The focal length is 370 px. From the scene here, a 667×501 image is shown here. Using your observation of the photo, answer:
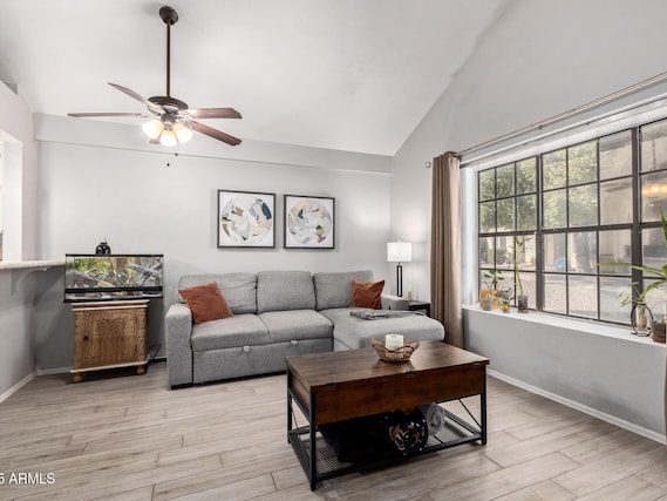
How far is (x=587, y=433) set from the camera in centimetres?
231

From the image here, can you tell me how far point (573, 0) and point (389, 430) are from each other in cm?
327

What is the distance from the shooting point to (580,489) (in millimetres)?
1768

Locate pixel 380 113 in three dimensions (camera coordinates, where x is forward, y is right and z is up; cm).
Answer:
(431, 55, 160)

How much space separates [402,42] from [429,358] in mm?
2808

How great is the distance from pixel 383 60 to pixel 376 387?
3035mm

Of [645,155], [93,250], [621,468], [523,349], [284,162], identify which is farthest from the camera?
[284,162]

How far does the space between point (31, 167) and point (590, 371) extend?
5064mm

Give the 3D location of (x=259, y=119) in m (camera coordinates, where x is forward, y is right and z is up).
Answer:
(4.17, -0.82, 1.47)

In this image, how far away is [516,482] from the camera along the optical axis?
1833 mm

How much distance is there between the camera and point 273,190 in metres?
4.63

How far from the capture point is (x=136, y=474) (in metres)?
1.98

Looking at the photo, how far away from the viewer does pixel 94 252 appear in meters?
3.89

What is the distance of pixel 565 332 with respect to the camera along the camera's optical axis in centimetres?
275

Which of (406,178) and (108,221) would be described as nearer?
(108,221)

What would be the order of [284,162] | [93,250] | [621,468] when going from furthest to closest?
[284,162] → [93,250] → [621,468]

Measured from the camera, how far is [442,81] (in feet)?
12.8

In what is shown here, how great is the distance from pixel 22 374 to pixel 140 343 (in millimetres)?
982

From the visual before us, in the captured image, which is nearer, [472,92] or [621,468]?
[621,468]

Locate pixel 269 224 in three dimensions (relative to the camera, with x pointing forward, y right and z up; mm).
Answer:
(4568, -784, 316)

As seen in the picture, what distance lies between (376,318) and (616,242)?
2058 millimetres

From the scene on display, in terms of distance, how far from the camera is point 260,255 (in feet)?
15.0

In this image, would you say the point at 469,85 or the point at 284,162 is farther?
the point at 284,162
